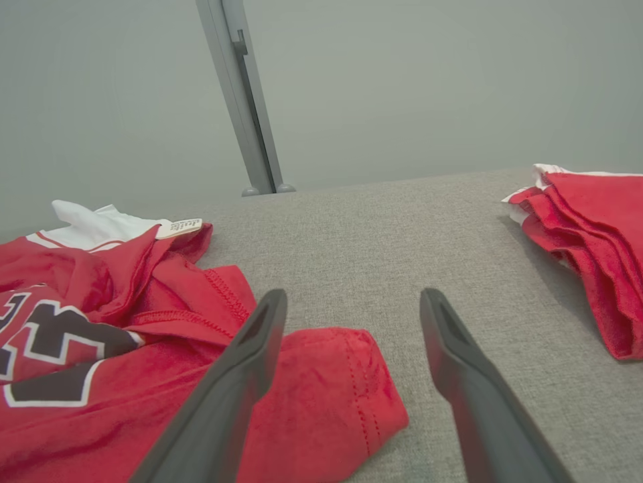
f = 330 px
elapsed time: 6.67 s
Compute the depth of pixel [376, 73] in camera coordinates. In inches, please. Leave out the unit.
23.0

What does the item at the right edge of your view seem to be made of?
It seems to be made of soft fabric.

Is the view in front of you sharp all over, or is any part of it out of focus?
The gripper fingers close to the camera look a little blurry, while the fabric behind them is clearer.

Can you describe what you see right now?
I see my two grey gripper fingers over a grey, textured surface, with a crumpled red garment with dark, white-edged lettering on the left, a folded red cloth item on the right, and a pale wall or panel behind.

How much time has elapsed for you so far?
6.67 seconds have elapsed.

